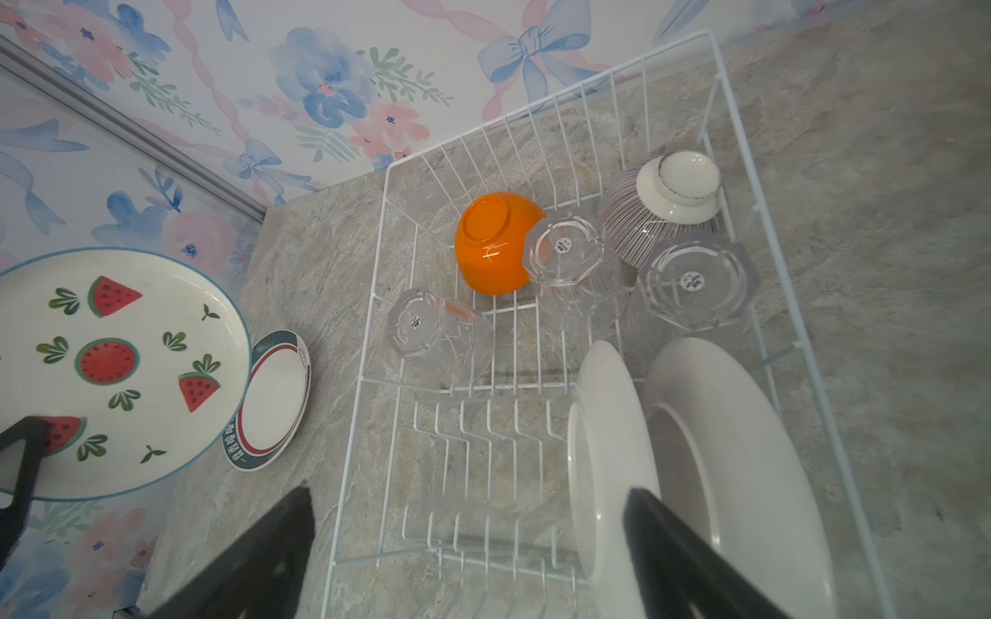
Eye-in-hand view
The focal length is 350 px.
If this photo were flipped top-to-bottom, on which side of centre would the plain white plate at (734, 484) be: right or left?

right

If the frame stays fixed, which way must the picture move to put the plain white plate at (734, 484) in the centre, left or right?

left

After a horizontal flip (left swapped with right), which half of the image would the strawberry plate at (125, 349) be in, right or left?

right

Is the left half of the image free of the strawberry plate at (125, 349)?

no

